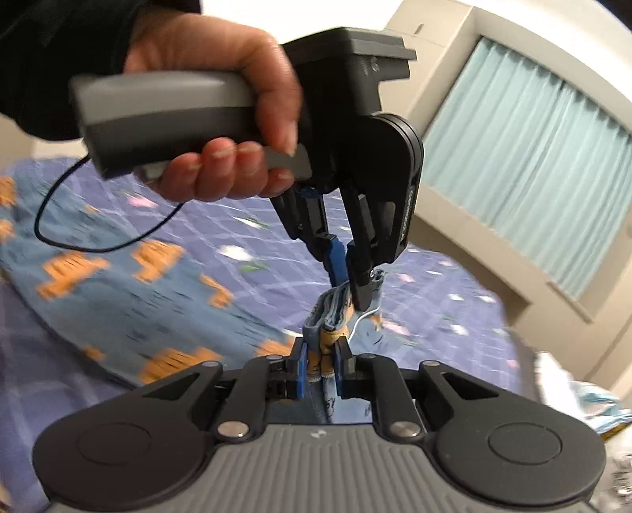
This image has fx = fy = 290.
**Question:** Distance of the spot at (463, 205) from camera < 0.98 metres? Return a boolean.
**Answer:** False

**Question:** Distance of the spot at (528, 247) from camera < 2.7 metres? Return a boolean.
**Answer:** True

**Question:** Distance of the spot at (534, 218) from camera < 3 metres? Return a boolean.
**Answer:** True

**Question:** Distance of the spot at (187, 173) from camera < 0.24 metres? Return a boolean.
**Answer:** True

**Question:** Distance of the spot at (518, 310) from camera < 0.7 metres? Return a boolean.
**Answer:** False

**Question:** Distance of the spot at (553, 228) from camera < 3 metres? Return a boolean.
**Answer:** True

